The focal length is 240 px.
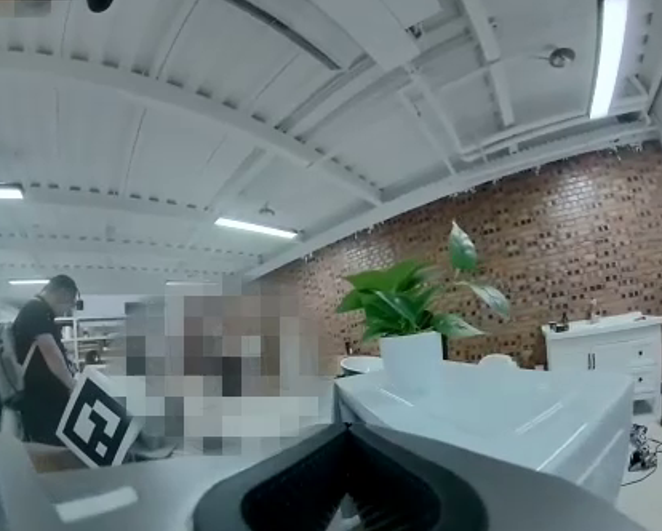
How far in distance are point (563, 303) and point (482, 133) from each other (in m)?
1.97

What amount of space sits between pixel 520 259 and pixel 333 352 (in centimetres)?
288.1

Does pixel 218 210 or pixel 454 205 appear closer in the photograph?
pixel 454 205

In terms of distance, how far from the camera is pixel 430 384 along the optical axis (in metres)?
0.29

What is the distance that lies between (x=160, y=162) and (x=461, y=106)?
9.837 ft

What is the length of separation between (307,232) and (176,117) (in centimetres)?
283.7

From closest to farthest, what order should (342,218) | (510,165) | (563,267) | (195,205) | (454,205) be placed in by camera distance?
1. (563,267)
2. (510,165)
3. (454,205)
4. (195,205)
5. (342,218)

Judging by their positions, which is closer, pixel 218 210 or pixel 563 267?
pixel 563 267

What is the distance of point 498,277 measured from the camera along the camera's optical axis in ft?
7.27

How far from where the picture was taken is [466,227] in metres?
2.54

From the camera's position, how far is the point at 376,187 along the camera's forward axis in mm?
3366

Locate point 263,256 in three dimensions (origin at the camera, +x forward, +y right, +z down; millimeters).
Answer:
(5101, -1431, -206)

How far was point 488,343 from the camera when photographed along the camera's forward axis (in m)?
2.17

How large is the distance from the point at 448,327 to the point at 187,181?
322.1cm

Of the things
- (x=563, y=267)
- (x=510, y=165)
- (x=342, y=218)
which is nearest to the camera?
(x=563, y=267)

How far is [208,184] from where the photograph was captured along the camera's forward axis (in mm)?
2836

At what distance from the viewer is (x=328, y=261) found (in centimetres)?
394.1

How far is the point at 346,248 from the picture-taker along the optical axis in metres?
3.73

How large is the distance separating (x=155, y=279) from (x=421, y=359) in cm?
557.2

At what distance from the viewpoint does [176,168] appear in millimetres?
2447

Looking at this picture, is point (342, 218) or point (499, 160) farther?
point (342, 218)

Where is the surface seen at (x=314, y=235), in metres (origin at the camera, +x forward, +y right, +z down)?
(4.274, -0.294, -0.520)

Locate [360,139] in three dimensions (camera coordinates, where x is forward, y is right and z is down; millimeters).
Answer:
(2474, 289, -1330)
